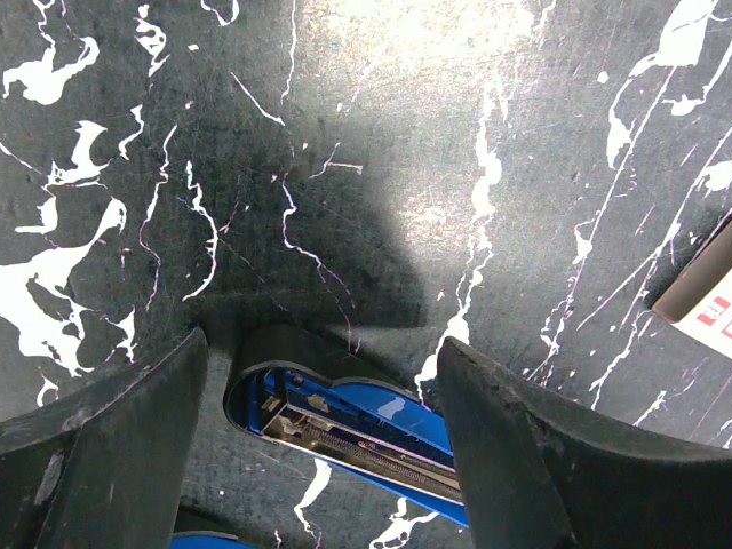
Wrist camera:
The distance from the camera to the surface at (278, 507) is 190 millimetres.
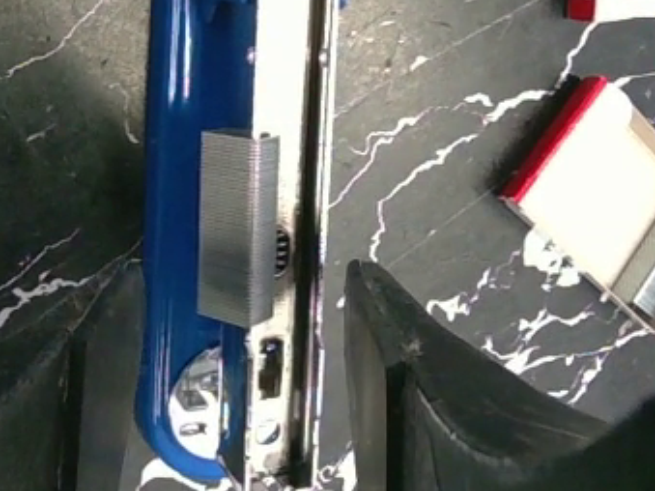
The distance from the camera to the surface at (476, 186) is 210 millimetres.
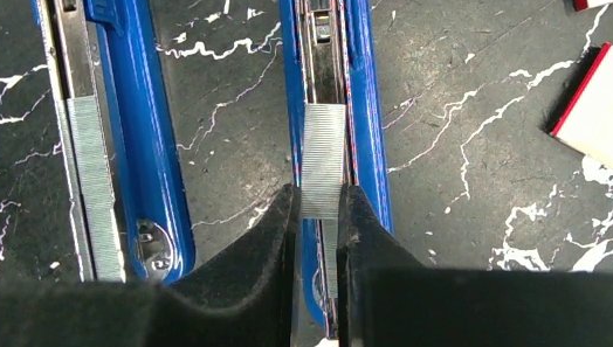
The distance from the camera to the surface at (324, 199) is 150 millimetres.
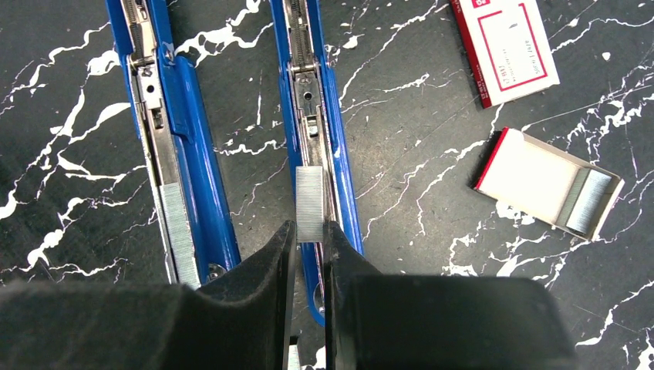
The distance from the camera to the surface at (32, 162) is 201 millimetres.
